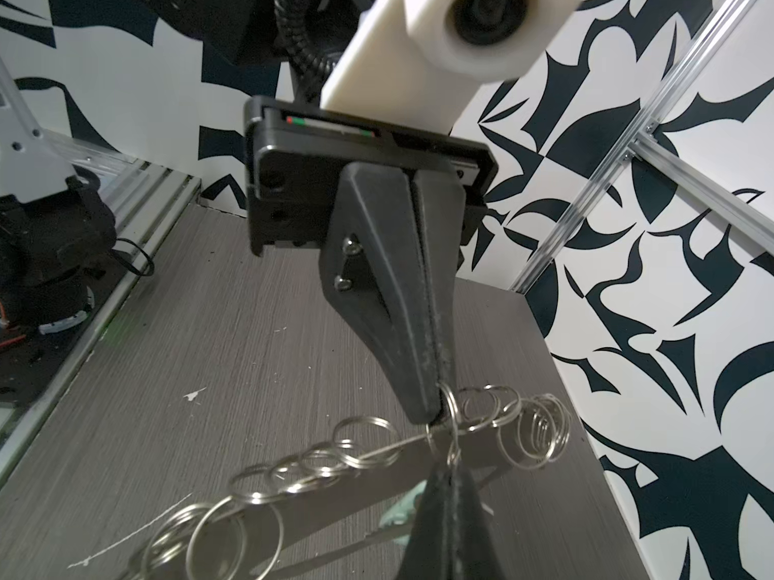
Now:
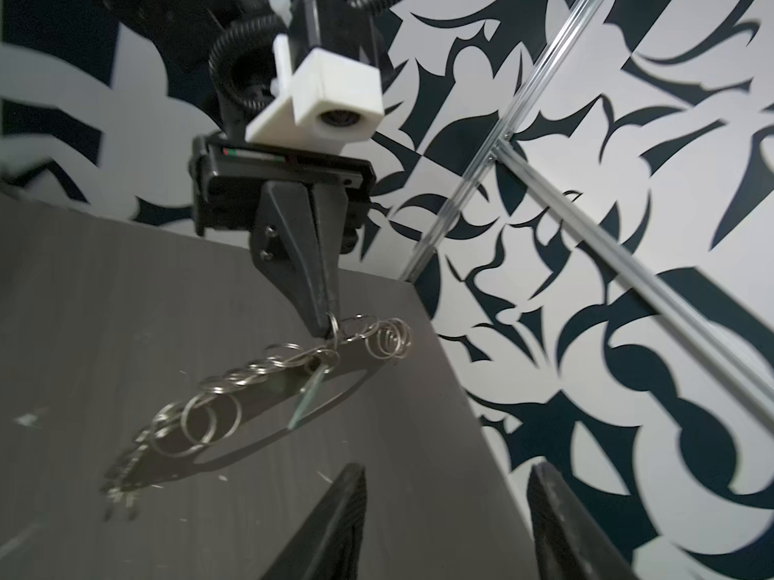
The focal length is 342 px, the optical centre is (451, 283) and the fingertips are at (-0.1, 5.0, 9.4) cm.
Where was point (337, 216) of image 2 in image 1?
[450, 221]
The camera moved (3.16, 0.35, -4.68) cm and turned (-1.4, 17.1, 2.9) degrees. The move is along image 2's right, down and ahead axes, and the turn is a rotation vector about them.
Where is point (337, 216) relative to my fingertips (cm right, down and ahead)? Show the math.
Match in image 1: (450, 221)
Lens distortion: small
Corrected for the turn = (450, 221) rotated by (1.4, -17.1, -2.9) degrees = (341, 212)
Shift in x = 341 − 337 = 4 px, too small to triangulate
Estimated depth ≈ 20.2 cm
Right of the camera ≈ -6.7 cm
Down from the camera ≈ -3.7 cm
From the fingertips = (right, down, depth) − fingertips = (-6.7, -3.7, 20.2) − (-0.1, 5.0, 9.4) = (-6.6, -8.7, 10.8) cm
Would the fingertips close on that exact spot? no
